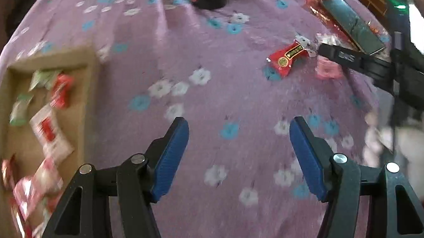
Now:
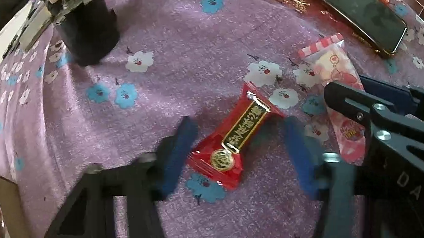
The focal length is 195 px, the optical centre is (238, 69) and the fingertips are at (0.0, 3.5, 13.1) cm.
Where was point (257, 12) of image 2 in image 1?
[302, 15]
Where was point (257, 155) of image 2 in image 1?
[297, 69]
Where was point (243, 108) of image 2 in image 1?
[293, 46]
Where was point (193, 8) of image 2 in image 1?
[271, 3]
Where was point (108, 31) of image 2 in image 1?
out of view
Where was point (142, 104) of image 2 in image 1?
[243, 35]
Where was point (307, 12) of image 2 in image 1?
[327, 23]
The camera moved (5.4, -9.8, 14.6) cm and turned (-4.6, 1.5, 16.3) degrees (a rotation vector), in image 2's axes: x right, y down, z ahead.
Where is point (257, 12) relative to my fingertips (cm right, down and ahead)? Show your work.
In image 1: (302, 15)
Lens distortion: too large to triangulate
Estimated depth ≈ 17.2 cm
Right of the camera ≈ 1.7 cm
Down from the camera ≈ -5.3 cm
Offset = (right, down, depth) - fingertips = (1.7, -5.3, 17.2) - (0.0, 3.5, 13.1) = (1.7, -8.8, 4.1) cm
Between the fingers? no
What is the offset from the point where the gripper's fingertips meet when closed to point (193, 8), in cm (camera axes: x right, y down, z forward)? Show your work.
In image 1: (271, 3)
Lens distortion: too large to triangulate
Estimated depth ≈ 17.5 cm
Right of the camera ≈ -4.3 cm
Down from the camera ≈ -5.8 cm
Offset = (right, down, depth) - fingertips = (-4.3, -5.8, 17.5) - (0.0, 3.5, 13.1) = (-4.3, -9.3, 4.4) cm
Between the fingers? no
